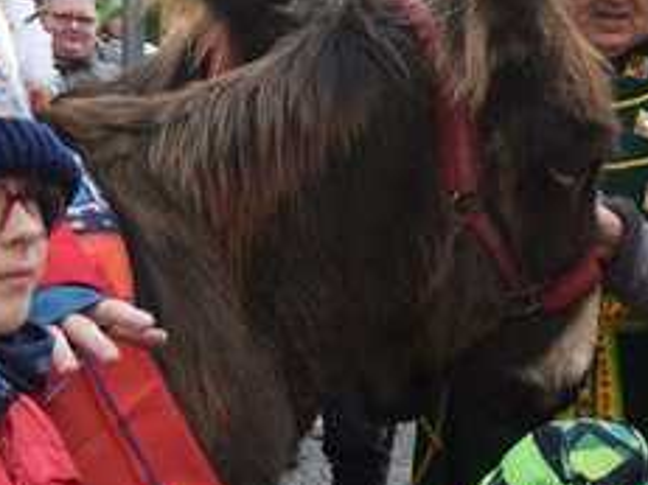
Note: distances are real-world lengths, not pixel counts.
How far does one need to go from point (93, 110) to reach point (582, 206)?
0.83 m

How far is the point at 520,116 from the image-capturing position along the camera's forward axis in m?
2.51

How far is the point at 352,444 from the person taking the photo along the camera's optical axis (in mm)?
5544

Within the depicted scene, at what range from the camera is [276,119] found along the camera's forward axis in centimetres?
238

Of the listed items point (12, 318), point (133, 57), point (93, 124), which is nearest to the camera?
point (12, 318)

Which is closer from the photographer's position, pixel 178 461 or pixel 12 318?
pixel 12 318

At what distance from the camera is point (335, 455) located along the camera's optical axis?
5.61m

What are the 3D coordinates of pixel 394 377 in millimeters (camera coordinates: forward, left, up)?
(2596, -117, -222)

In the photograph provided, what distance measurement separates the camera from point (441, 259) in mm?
2507

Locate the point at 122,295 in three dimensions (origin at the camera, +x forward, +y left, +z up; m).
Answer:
(2.15, 0.27, -0.07)

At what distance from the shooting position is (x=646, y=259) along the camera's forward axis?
10.1 feet

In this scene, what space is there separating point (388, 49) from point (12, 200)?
90 cm

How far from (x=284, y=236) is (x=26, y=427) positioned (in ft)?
2.12

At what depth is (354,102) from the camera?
95.2 inches

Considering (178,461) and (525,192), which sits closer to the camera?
(178,461)

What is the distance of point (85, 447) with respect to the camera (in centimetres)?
205

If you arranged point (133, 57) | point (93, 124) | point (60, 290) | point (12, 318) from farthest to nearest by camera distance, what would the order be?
point (133, 57), point (93, 124), point (60, 290), point (12, 318)

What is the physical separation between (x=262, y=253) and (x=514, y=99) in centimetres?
49

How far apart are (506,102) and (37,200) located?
3.13 ft

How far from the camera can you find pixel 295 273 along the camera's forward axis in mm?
2421

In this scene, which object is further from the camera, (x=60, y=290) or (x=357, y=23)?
(x=357, y=23)

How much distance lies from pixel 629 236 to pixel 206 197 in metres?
1.02

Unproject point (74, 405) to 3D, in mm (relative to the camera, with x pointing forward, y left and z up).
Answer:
(2059, 322, -209)
